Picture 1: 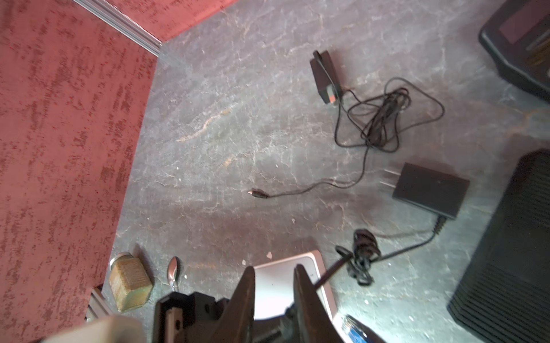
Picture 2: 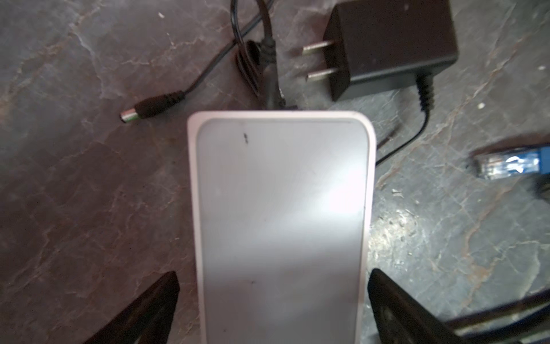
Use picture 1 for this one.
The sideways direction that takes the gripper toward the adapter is right.
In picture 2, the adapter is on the right.
